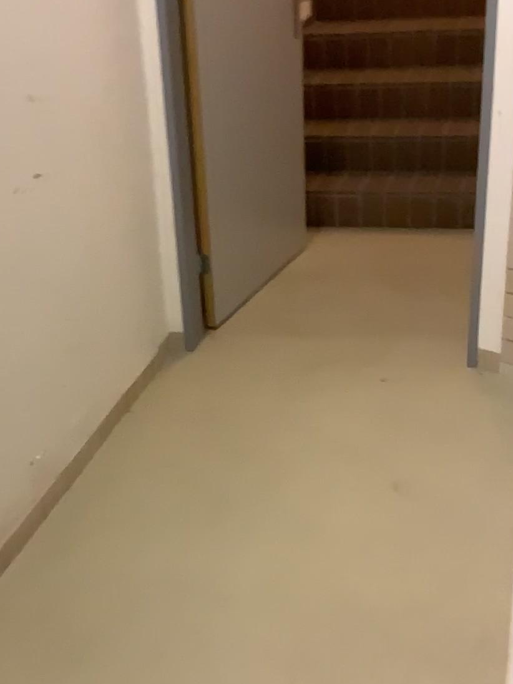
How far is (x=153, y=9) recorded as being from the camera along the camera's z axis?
9.97 feet

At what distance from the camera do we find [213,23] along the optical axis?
337cm

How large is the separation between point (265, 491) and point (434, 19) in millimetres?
2933

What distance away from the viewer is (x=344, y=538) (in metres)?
2.38

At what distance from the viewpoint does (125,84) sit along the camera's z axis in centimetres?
298

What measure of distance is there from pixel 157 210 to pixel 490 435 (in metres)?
1.27

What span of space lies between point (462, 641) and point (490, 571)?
0.26 meters

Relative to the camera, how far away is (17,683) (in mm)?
1966

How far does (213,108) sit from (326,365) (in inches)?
38.2

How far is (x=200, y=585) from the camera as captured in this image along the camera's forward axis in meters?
2.24

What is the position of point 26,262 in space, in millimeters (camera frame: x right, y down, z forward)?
(-555, -193, 2402)

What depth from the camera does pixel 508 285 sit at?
3.06 metres

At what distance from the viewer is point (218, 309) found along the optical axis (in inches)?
143

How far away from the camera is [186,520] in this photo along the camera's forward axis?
2474 mm

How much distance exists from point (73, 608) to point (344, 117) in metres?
3.19

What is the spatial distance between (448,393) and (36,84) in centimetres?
148

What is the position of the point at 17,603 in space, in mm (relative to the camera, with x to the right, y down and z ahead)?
(-536, 588, 2208)

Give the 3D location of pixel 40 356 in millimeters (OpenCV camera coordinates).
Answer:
(-545, 35, 2509)
